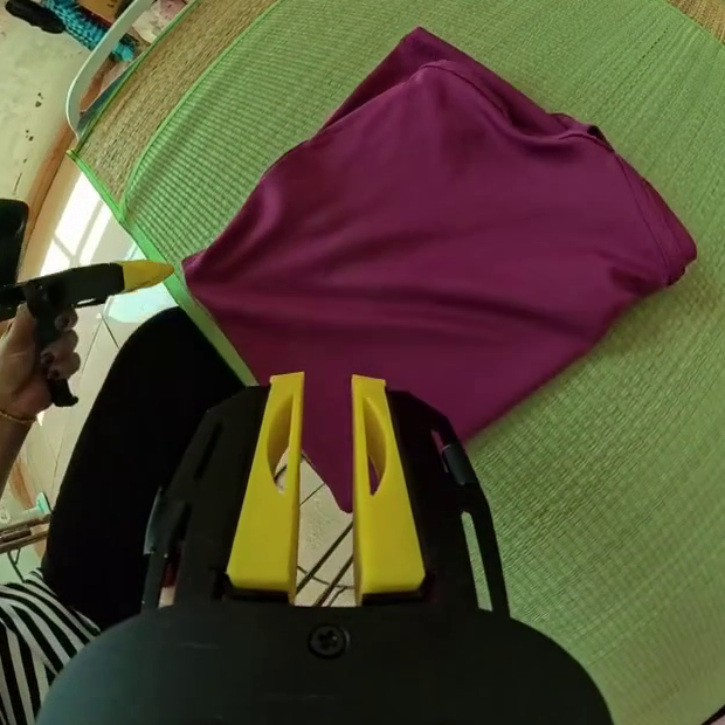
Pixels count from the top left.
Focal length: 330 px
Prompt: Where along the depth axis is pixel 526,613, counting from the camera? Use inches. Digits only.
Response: 8.6

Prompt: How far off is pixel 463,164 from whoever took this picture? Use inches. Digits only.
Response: 9.1

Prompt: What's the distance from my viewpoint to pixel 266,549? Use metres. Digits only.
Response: 0.060

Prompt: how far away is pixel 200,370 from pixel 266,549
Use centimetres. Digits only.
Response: 29.0

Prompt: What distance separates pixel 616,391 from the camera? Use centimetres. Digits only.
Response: 21.6

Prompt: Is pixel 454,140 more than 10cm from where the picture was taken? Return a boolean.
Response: true

